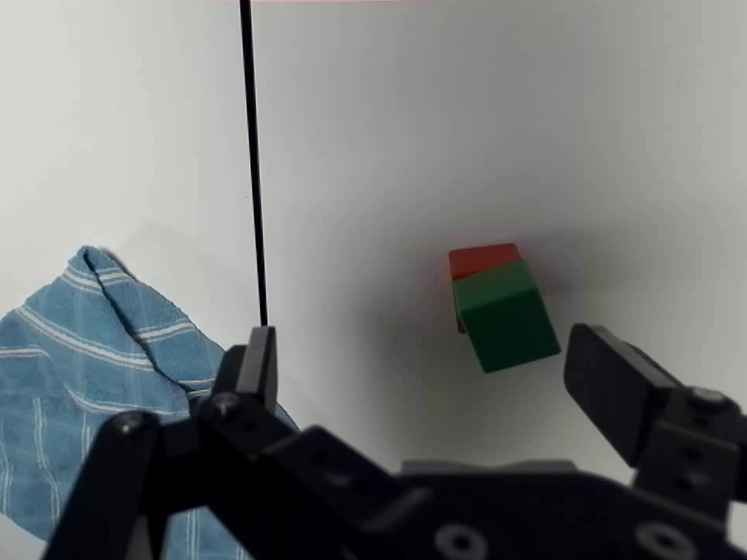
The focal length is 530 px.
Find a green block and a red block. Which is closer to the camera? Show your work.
Green block: at (510, 327), depth ≈ 32.9 cm
Red block: at (484, 257), depth ≈ 39.5 cm
Compare the depths: 32.9 < 39.5
Closer to the camera: green block
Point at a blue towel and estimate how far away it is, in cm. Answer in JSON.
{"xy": [57, 341], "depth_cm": 46.7}
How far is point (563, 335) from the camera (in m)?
0.432
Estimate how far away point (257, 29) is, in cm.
38.1
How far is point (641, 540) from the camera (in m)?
0.069
